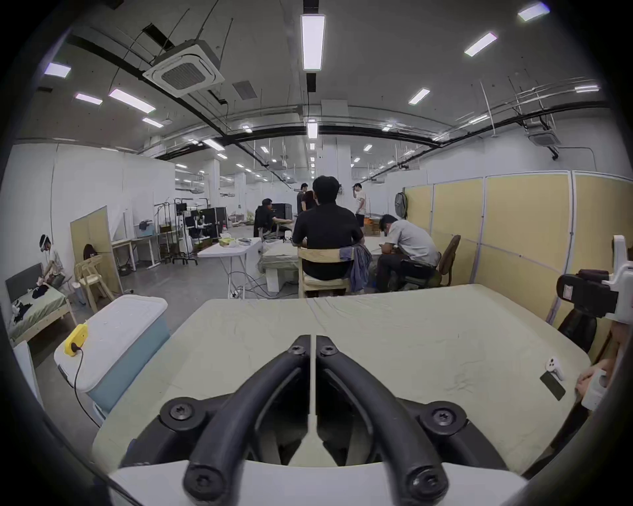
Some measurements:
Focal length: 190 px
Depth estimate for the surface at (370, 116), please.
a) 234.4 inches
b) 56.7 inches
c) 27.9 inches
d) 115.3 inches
a) 234.4 inches
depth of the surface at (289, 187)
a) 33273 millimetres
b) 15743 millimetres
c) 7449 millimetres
c) 7449 millimetres
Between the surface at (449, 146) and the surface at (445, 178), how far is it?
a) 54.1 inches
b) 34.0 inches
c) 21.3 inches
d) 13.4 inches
a) 54.1 inches
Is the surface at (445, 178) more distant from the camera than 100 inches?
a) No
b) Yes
b) Yes
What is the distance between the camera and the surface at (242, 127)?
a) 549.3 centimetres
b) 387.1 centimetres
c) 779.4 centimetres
a) 549.3 centimetres
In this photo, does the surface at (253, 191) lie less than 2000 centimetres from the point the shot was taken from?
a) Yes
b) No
a) Yes
